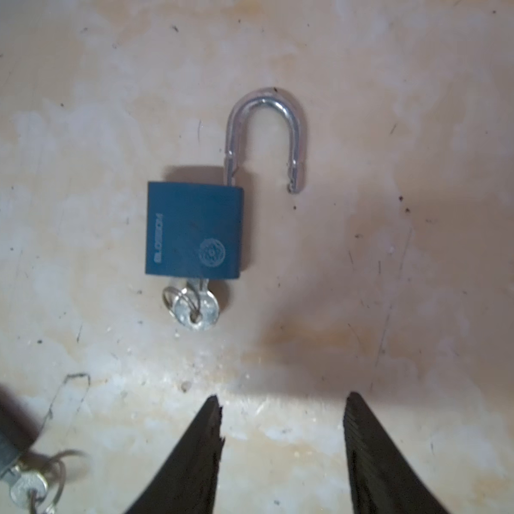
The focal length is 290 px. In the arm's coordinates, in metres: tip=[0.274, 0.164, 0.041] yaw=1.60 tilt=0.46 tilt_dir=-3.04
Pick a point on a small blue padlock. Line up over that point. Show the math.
Small blue padlock: at (193, 213)
Going straight down, the gripper lands at: (279, 374)
Gap right in the image ≈ -0.032 m
Gap up in the image ≈ 0.064 m
Image right, in the arm's axes = (cos(yaw), sin(yaw)) = (cos(1.60), sin(1.60)) = (-0.029, 1.000)
Image up, in the arm's axes = (-sin(yaw), cos(yaw)) = (-1.000, -0.029)
Move = gap right × image right + gap up × image up = -0.032 × (-0.029, 1.000) + 0.064 × (-1.000, -0.029) = (-0.063, -0.034) m
Target = tip + move = (0.274, 0.164) + (-0.063, -0.034) = (0.211, 0.130) m
Distance to move = √((-0.063)² + (-0.034)²) = 0.072 m
Lined up to begin with (within 0.02 m)? 0.072 ≥ 0.02, so no
